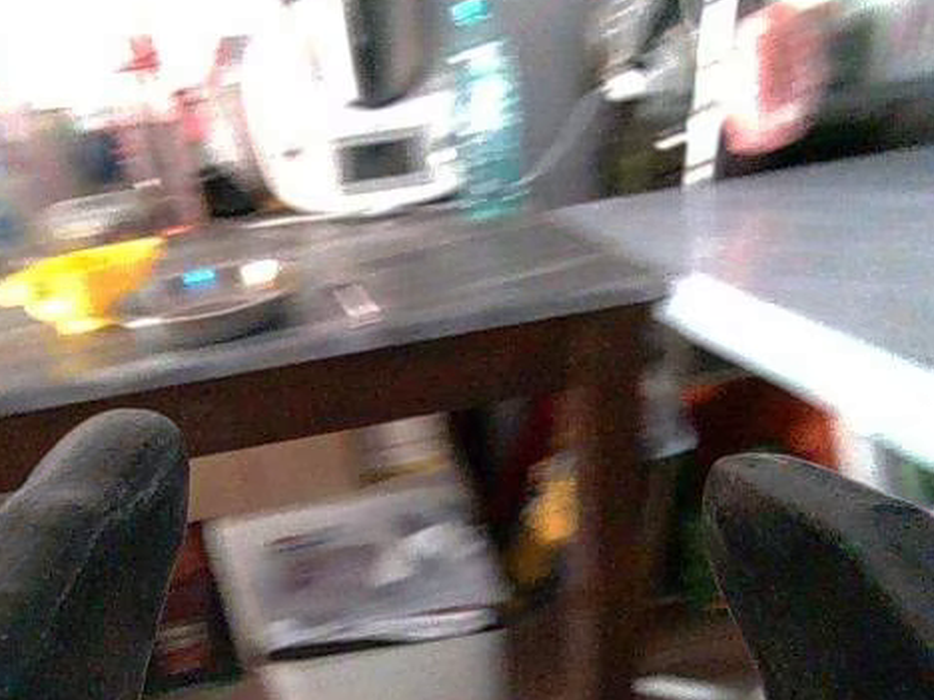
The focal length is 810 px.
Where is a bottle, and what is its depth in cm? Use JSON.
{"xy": [485, 122], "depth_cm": 87.3}
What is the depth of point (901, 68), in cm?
96.4
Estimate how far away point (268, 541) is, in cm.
116.2
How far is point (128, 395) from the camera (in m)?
0.608
